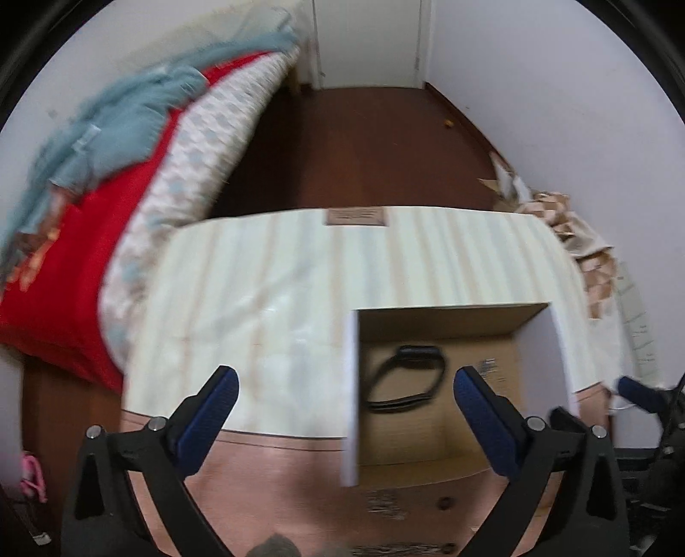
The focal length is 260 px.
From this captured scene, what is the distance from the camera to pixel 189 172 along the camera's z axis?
0.39m

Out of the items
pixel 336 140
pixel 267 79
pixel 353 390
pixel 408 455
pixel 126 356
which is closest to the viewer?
pixel 353 390

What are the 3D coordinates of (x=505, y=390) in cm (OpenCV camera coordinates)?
(15.6, 9.6, 20.7)

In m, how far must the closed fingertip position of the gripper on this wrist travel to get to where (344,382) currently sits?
0.10

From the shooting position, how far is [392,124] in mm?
1288

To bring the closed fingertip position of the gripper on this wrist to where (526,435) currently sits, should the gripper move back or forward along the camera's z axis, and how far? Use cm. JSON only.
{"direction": "back", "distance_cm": 7.2}

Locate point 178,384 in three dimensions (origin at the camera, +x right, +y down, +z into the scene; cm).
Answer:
(-17.2, 9.7, 22.0)

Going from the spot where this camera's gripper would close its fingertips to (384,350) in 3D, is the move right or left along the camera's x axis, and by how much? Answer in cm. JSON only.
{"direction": "right", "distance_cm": 3.6}

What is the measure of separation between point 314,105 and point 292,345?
1822mm

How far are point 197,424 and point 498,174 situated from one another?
952mm

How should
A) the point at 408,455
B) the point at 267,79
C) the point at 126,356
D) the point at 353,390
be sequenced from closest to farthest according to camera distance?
the point at 353,390, the point at 408,455, the point at 126,356, the point at 267,79

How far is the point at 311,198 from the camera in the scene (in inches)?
38.57

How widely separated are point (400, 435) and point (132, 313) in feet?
1.12

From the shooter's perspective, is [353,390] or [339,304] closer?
[353,390]

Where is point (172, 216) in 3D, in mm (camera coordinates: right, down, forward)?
(-273, -119, 338)

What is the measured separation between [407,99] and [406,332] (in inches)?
78.85

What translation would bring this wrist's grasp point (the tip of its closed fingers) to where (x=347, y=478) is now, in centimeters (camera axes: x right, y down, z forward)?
(0.2, 7.7, -0.3)

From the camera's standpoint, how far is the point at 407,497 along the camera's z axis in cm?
16.9

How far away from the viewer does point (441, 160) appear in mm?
1108

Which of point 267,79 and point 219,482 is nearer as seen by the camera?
point 219,482

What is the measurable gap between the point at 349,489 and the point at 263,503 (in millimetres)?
79

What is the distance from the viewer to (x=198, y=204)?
0.39m

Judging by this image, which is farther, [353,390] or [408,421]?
[408,421]

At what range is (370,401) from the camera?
0.21 m

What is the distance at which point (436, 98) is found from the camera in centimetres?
153.6

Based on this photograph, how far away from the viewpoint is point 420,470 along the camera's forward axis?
156mm

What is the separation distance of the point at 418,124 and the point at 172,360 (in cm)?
163.4
